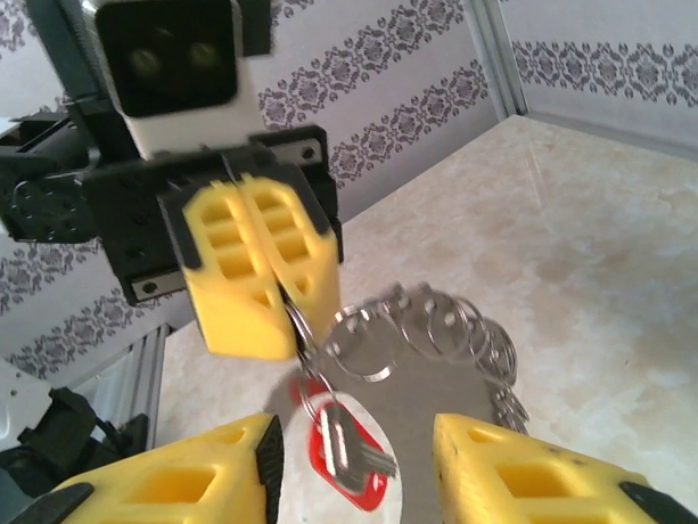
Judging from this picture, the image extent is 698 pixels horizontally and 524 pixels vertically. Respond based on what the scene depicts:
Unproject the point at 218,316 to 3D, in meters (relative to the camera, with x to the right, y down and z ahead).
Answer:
(-0.040, 0.016, 0.136)

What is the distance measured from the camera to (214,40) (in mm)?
146

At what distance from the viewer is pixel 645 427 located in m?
0.309

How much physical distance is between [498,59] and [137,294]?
0.737m

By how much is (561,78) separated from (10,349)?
0.976m

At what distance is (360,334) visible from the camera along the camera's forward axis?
140mm

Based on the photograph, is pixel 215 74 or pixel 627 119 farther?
pixel 627 119

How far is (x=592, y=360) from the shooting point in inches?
14.38

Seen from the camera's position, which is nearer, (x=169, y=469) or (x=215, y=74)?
(x=169, y=469)

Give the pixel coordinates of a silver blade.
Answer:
(337, 450)

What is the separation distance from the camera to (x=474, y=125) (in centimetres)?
80.4

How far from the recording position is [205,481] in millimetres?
70

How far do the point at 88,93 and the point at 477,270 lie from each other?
1.362ft

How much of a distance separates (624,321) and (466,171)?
0.374m

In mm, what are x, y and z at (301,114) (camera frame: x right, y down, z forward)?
(-76, -235, 716)

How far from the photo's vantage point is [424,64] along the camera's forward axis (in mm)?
735

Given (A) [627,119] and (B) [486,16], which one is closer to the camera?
(A) [627,119]

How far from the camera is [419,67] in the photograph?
73.5 centimetres
